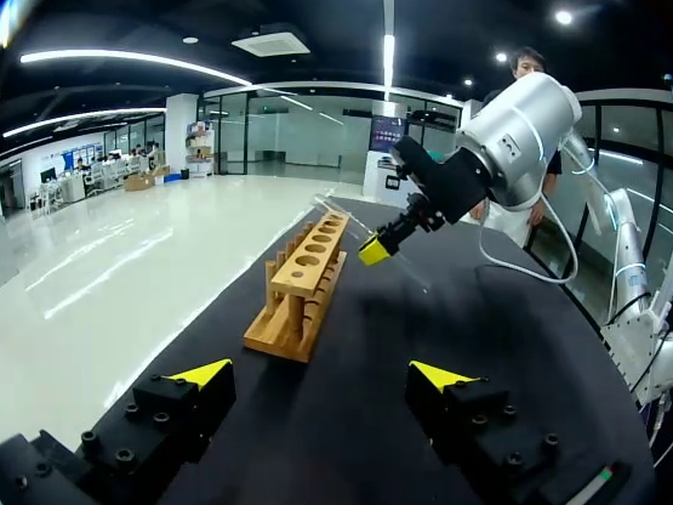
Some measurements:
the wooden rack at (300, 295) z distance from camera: 21 centimeters
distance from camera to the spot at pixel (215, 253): 229 centimeters
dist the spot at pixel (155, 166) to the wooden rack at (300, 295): 683 centimeters
